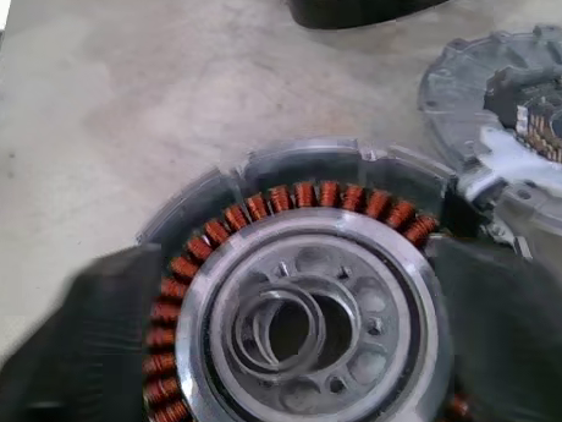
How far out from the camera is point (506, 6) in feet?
0.65

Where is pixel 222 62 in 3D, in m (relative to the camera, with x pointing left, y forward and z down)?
(0.026, 0.212, -0.066)

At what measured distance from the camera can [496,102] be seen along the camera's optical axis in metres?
0.14

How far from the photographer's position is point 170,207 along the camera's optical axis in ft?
0.42

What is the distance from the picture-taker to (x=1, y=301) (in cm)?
16.5

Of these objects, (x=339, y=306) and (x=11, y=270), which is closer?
(x=339, y=306)

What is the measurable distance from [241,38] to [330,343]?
158 mm

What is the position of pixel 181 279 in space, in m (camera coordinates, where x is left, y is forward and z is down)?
(0.027, 0.126, 0.018)

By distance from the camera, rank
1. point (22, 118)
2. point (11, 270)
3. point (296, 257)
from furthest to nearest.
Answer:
point (22, 118) > point (11, 270) > point (296, 257)

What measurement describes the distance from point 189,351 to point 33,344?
5.0 centimetres

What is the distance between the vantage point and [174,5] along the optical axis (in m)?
0.25

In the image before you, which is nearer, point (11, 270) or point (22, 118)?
point (11, 270)

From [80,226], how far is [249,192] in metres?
0.08

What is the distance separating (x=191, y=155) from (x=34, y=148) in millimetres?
78

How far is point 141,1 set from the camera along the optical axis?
255 millimetres

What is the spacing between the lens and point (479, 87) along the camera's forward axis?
150 millimetres

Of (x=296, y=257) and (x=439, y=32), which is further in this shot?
(x=439, y=32)

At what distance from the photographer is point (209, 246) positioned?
0.426ft

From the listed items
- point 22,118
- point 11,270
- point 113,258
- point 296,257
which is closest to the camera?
point 113,258

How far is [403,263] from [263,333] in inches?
1.47

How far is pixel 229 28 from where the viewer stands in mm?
226

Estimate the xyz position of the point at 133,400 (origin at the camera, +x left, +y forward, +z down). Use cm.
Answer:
(2.4, 7.6, 3.1)

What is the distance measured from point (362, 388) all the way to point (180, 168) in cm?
11.1
